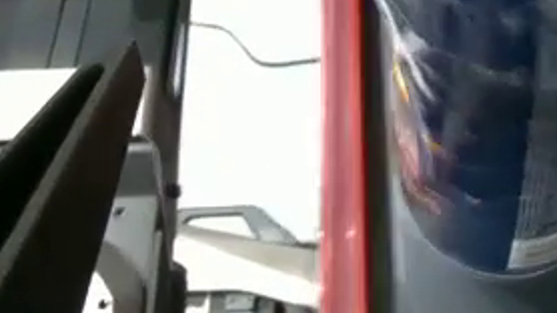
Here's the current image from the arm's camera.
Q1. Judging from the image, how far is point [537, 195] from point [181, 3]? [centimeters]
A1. Around 37.9 cm, point to point.

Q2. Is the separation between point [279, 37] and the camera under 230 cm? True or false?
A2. True

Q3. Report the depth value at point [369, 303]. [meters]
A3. About 0.202 m from the camera.

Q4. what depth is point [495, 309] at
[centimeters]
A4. 18.8 cm.

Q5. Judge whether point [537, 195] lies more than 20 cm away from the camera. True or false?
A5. False

